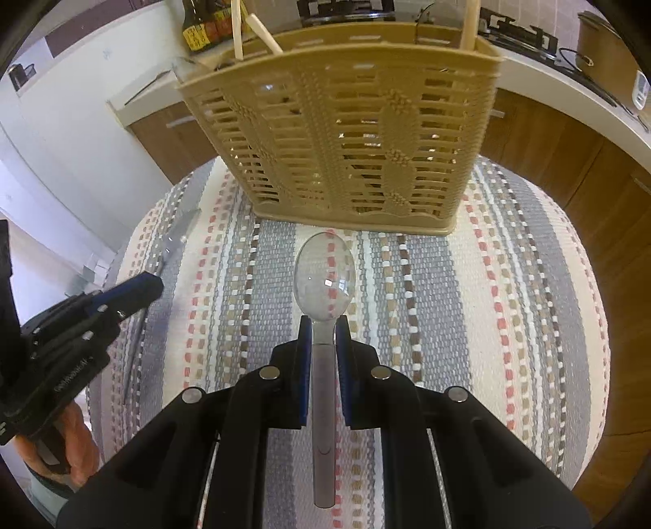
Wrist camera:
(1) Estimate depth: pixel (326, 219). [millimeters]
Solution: 206 mm
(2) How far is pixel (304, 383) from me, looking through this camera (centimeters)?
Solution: 7.7 cm
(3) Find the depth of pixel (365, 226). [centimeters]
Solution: 19.8 cm
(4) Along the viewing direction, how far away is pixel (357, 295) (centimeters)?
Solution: 17.9 cm
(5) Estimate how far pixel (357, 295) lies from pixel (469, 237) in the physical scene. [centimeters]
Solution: 10.5 cm
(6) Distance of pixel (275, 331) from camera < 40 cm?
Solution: Yes
